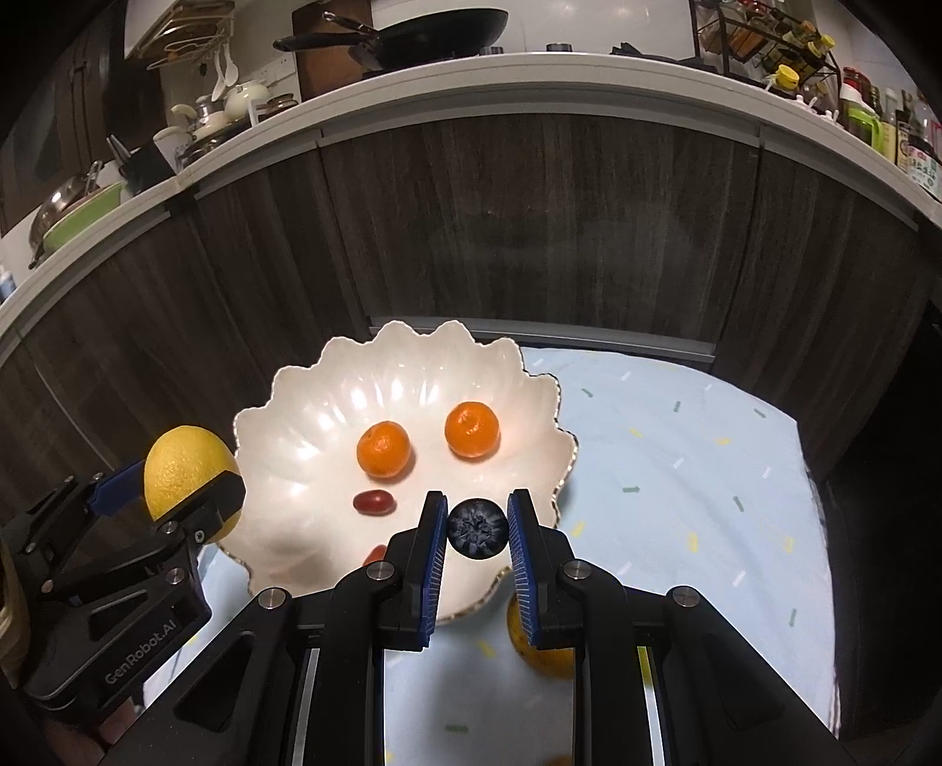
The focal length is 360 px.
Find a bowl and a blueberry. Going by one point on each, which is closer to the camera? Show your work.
Bowl: at (282, 400), depth ~ 31.2 cm
Blueberry: at (477, 528), depth ~ 10.7 cm
Comparison: 10.7 < 31.2
Closer to the camera: blueberry
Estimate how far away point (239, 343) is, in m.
0.72
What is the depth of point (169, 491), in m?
0.11
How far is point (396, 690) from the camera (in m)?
0.18
